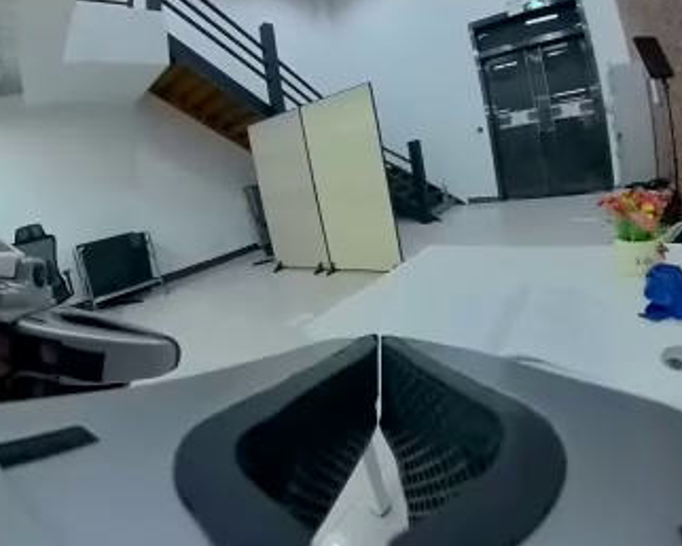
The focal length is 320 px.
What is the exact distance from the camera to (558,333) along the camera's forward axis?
0.491 meters

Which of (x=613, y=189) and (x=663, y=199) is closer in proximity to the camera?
(x=663, y=199)

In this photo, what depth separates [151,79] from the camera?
2.948m

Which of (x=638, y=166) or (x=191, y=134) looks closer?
(x=638, y=166)

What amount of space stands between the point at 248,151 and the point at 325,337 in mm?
5020

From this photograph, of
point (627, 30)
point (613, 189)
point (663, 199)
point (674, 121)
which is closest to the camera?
point (663, 199)

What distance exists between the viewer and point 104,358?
18.4 cm

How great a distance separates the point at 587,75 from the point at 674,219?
295.0 centimetres

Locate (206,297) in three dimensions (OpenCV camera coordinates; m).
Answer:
(-1.500, 0.311, 3.579)

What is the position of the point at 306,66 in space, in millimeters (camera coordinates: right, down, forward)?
(-776, -3896, 5262)

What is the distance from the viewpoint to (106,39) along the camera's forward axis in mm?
2167

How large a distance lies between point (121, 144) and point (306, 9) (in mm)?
4571

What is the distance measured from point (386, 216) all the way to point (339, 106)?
1.145m

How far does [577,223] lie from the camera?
3150 millimetres

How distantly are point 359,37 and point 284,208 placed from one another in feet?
14.762

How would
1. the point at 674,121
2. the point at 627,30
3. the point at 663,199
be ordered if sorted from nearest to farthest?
the point at 663,199 → the point at 674,121 → the point at 627,30

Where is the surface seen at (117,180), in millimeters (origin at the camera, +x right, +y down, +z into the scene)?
(-2922, -1021, 3637)

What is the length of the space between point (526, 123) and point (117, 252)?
6231 mm

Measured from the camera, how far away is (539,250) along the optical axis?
0.834 m

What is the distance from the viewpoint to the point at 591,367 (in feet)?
1.292

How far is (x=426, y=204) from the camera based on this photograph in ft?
15.474

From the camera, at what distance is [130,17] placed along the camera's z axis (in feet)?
7.371

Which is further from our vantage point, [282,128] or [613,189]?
[613,189]
